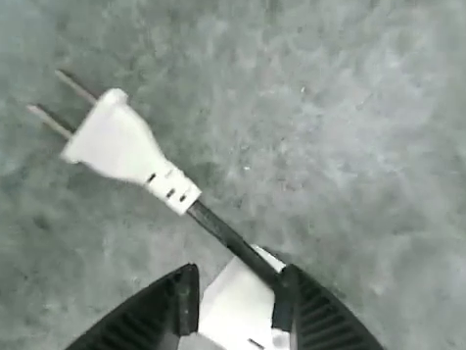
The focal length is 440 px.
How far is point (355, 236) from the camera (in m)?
0.150
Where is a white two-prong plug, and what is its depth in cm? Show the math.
Location: (113, 142)
Opposite edges: (102, 175), (133, 110)
Size in pixels = √((133 − 102)² + (175 − 110)²) = 72 px
True size ≈ 2.1 cm
Depth = focal length × true size ÷ size in pixels = 440 × 2.1 ÷ 72 = 12.8 cm
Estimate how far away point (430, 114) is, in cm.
13.5
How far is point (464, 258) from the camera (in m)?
0.154
